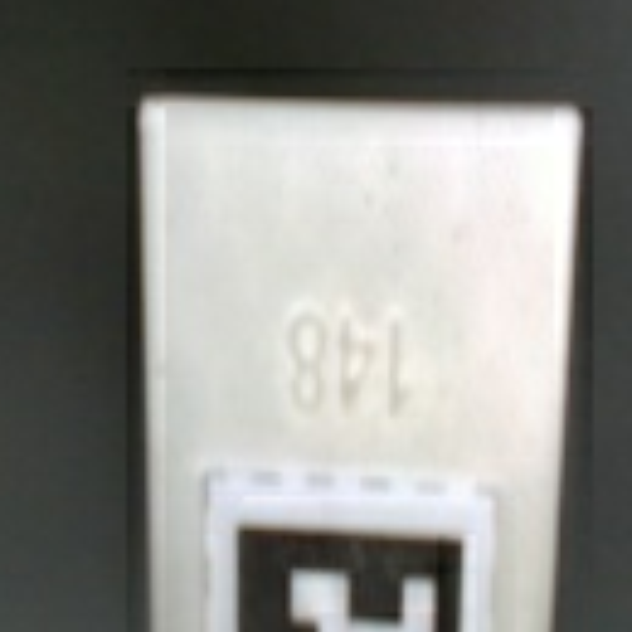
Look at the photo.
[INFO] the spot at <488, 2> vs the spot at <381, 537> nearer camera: The spot at <381, 537>.
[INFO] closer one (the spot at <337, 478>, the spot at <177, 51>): The spot at <337, 478>.
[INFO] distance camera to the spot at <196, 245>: 0.060 m.
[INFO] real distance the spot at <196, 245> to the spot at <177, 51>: 0.042 m.
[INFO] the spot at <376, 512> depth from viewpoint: 0.062 m.
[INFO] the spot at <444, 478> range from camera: 0.061 m.
